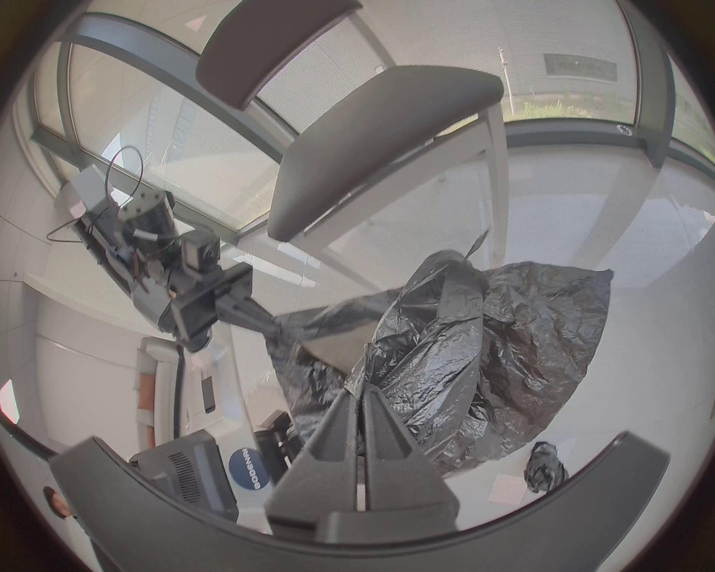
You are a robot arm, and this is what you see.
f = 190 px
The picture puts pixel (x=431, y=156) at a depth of 20 cm.
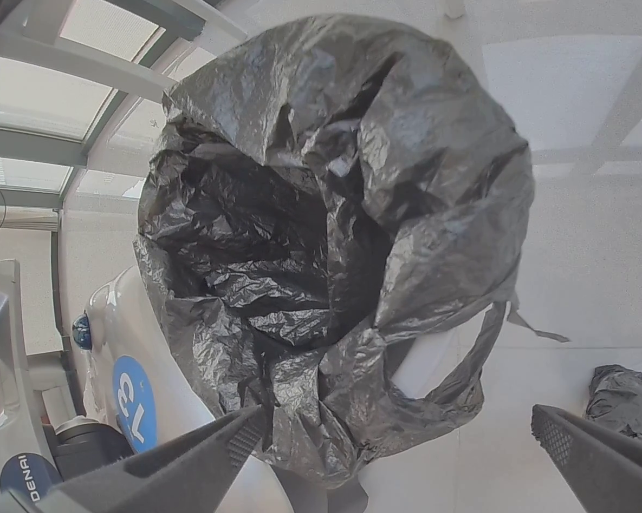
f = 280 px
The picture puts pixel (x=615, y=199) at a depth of 18 cm.
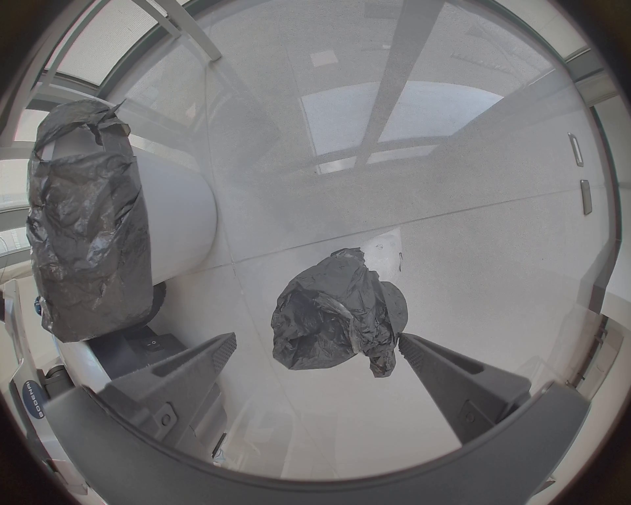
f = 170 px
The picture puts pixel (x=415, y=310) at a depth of 24 cm.
